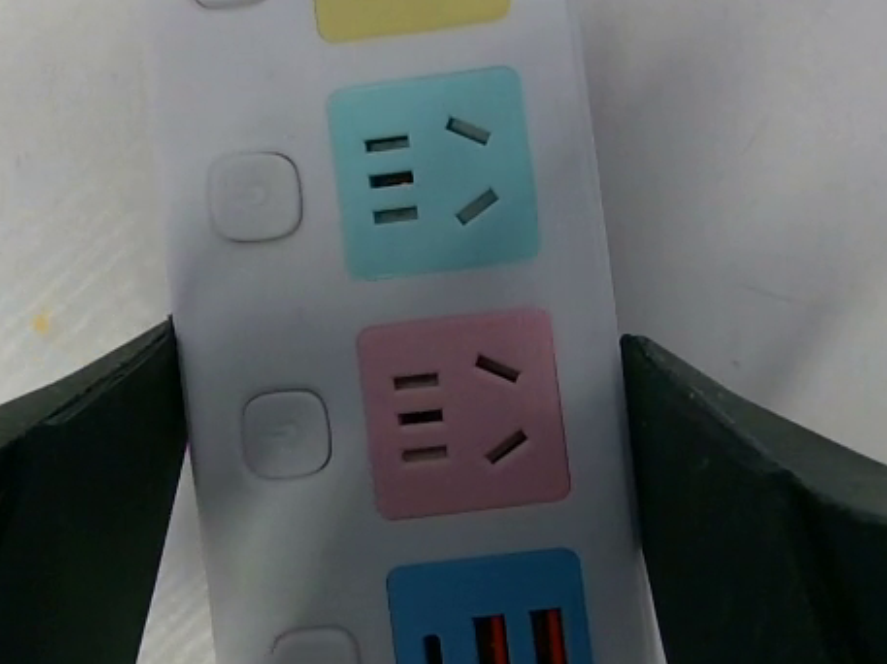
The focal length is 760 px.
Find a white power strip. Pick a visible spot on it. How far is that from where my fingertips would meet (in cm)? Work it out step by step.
Where the fingertips would meet: at (411, 347), depth: about 14.9 cm
White power strip: at (394, 315), depth: about 13.0 cm
Forward = object depth - fingertip depth = 13.0 - 14.9 = -1.9 cm
Right of the fingertips: about -0.2 cm
Down from the fingertips: about -0.8 cm
Straight-line distance = sqrt(forward^2 + right^2 + down^2) = sqrt((-1.9)^2 + (-0.2)^2 + (-0.8)^2) = 2.1 cm
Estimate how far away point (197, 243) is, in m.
0.130
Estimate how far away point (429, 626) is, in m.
0.129
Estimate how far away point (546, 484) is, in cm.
13.0
